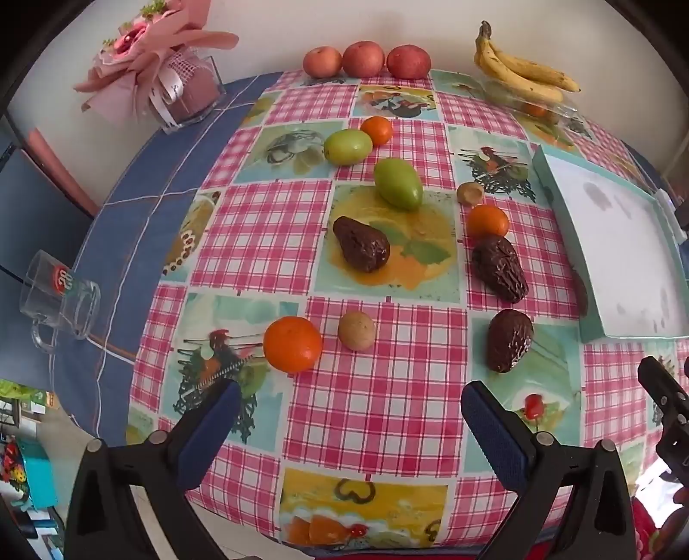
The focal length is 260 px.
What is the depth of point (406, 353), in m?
0.18
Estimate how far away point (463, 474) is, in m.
0.14
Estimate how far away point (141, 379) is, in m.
0.19
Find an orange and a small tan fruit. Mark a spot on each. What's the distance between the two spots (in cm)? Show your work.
Orange: pixel (293, 345), depth: about 15.9 cm
Small tan fruit: pixel (355, 329), depth: about 16.5 cm
Difference across the image: about 3.9 cm
Depth difference = 16.5 - 15.9 = 0.6 cm
Distance = sqrt(difference across the image^2 + depth difference^2) = sqrt(3.9^2 + 0.6^2) = 3.9 cm
